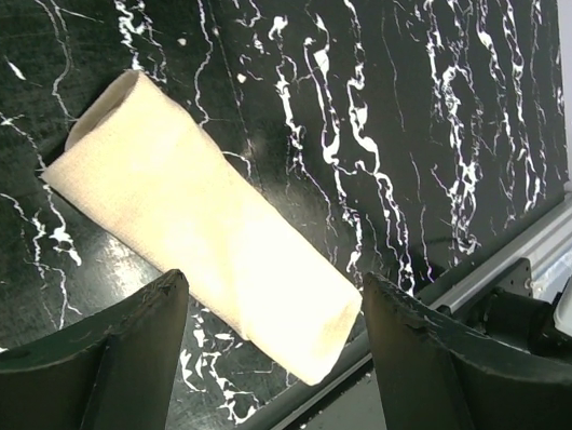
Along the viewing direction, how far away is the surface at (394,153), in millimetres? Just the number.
413

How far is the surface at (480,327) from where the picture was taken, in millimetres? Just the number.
504

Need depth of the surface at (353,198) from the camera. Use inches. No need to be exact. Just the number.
15

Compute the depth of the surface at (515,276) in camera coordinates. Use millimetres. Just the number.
554

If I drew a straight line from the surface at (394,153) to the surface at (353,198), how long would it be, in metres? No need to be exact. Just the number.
0.07

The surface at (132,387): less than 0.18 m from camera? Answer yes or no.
yes

